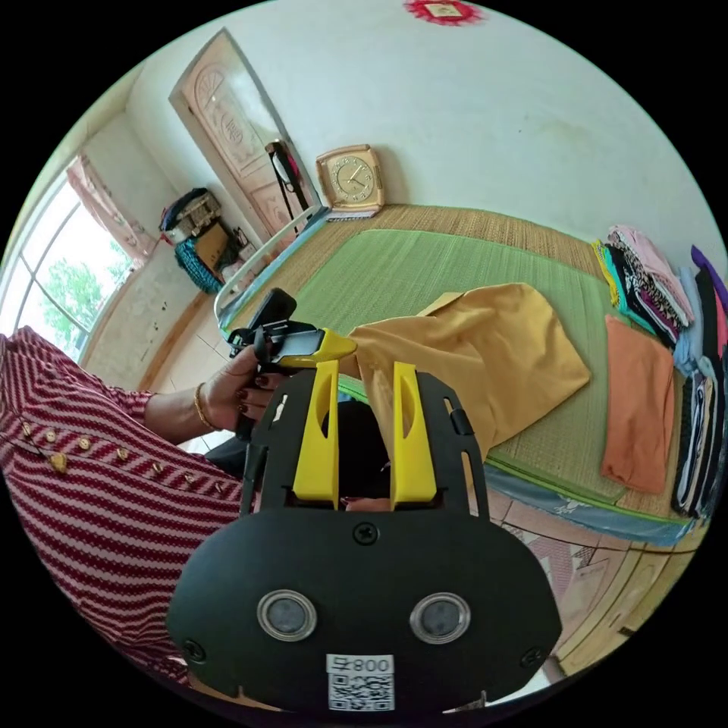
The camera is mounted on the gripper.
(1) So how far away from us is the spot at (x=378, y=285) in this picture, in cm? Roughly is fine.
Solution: It's about 64 cm away.
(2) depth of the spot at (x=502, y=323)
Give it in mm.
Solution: It's 453 mm away.
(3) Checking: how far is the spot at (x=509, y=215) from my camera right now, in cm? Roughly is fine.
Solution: 64 cm or so.
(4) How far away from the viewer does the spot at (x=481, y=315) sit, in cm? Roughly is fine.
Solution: 47 cm, roughly.
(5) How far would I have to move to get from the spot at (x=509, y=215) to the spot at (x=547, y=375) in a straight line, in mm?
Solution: I'd say 785 mm.
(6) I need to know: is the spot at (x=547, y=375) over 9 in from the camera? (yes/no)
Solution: yes
